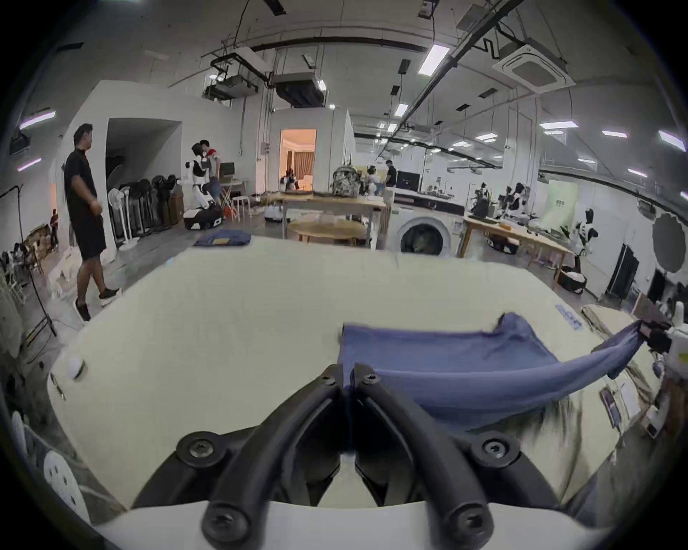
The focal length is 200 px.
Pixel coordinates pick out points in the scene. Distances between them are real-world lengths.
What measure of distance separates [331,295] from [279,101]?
719.1cm

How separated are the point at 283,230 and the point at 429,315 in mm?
1582

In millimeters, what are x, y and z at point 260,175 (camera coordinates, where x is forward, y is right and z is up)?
(5289, -2500, 2963)

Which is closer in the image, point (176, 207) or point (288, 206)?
point (288, 206)

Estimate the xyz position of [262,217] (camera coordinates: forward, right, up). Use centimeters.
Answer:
(395.0, -172.2, 120.8)

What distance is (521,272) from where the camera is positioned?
0.976 metres

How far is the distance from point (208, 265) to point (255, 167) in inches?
221.25

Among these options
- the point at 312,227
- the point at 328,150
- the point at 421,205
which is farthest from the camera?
the point at 328,150

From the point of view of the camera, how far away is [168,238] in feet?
8.687

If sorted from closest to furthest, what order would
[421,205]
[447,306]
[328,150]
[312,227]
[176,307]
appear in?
[176,307]
[447,306]
[421,205]
[312,227]
[328,150]

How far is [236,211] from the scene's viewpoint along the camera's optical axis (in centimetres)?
388.7

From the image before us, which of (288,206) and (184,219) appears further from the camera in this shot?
(184,219)

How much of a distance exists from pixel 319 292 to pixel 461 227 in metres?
1.345

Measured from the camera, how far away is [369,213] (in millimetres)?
1609

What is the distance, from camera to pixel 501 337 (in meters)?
0.448

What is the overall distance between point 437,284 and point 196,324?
80.5cm

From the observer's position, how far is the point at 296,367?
0.371 m

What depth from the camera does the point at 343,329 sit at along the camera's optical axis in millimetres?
462

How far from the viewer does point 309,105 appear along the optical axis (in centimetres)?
462.6

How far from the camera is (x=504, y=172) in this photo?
4.731 m

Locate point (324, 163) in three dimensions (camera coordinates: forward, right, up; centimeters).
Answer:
(558.4, -59.4, 338.8)

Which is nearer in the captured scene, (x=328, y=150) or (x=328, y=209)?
(x=328, y=209)

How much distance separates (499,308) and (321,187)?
6.148 metres
